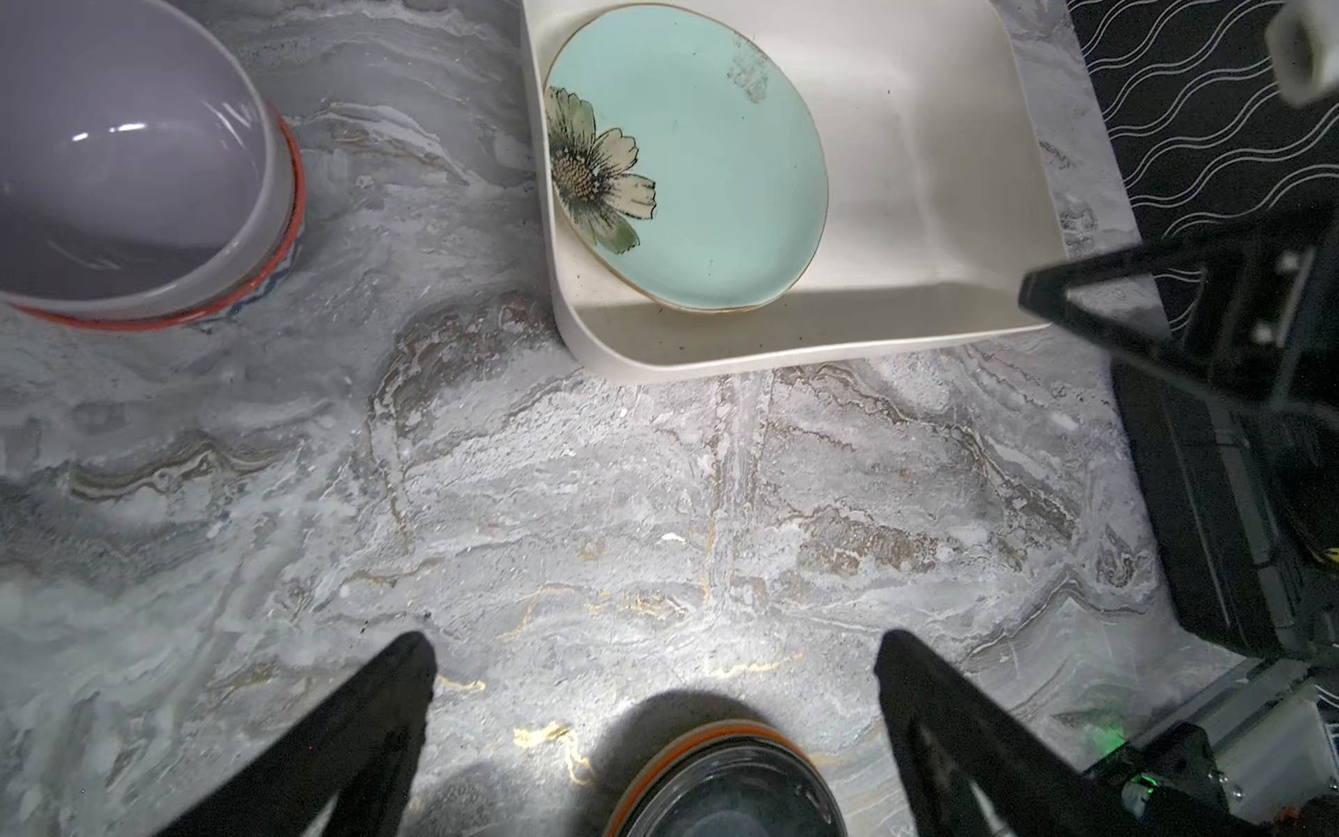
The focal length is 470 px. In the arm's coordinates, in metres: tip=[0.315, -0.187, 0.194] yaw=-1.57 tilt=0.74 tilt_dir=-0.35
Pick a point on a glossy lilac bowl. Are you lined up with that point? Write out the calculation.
Glossy lilac bowl: pixel (146, 161)
Spot straight below the gripper: (557, 563)
Gap right in the picture ≈ -0.190 m
Gap up in the picture ≈ 0.168 m
Picture right, in the arm's axes = (cos(yaw), sin(yaw)) = (cos(-1.57), sin(-1.57)) = (0.001, -1.000)
Picture up, in the arm's axes = (-sin(yaw), cos(yaw)) = (1.000, 0.001)
Move = gap right * picture right + gap up * picture up = -0.190 * (0.001, -1.000) + 0.168 * (1.000, 0.001) = (0.168, 0.190) m
New position = tip + move = (0.315, -0.187) + (0.168, 0.190) = (0.483, 0.003) m
Length of the move = sqrt(0.168^2 + 0.190^2) = 0.254 m
Lined up (within 0.02 m)? 0.254 >= 0.02, so no
